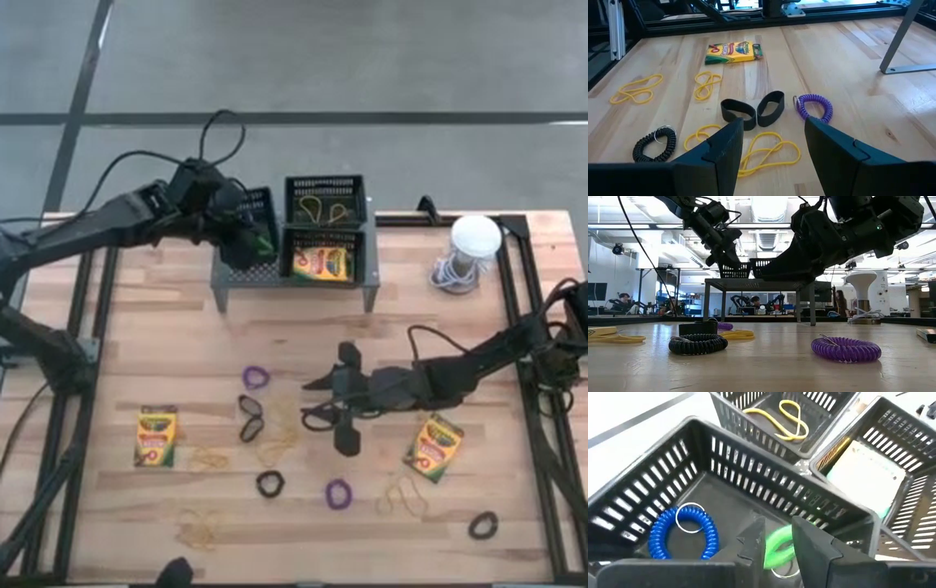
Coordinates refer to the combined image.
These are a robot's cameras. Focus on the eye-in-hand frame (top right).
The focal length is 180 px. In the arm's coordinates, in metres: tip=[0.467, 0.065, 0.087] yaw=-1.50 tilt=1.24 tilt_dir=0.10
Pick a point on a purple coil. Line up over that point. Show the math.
Purple coil: pixel (813, 106)
Spot straight below the gripper: (782, 193)
Error right in the picture ≈ 0.054 m
Error up in the picture ≈ 0.113 m
Picture right, in the arm's axes = (cos(yaw), sin(yaw)) = (cos(-1.50), sin(-1.50)) = (0.071, -0.997)
Picture up, in the arm's axes = (-sin(yaw), cos(yaw)) = (0.997, 0.071)
Move = error right × picture right + error up × picture up = 0.054 × (0.071, -0.997) + 0.113 × (0.997, 0.071) = (0.116, -0.046) m
Goal = tip + move = (0.467, 0.065) + (0.116, -0.046) = (0.583, 0.019) m
Length of the move = √(0.116² + (-0.046)²) = 0.125 m
Lined up before moving (within 0.02 m)? 0.125 ≥ 0.02, so no
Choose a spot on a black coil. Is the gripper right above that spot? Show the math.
Black coil: pixel (653, 144)
Spot straight below the gripper: (782, 193)
Error right in the picture ≈ -0.153 m
Error up in the picture ≈ 0.058 m
Picture right, in the arm's axes = (cos(yaw), sin(yaw)) = (cos(-1.50), sin(-1.50)) = (0.071, -0.997)
Picture up, in the arm's axes = (-sin(yaw), cos(yaw)) = (0.997, 0.071)
Move = error right × picture right + error up × picture up = -0.153 × (0.071, -0.997) + 0.058 × (0.997, 0.071) = (0.047, 0.157) m
Goal = tip + move = (0.467, 0.065) + (0.047, 0.157) = (0.514, 0.222) m
Length of the move = √(0.047² + 0.157²) = 0.164 m
Lined up (within 0.02 m)? 0.164 ≥ 0.02, so no
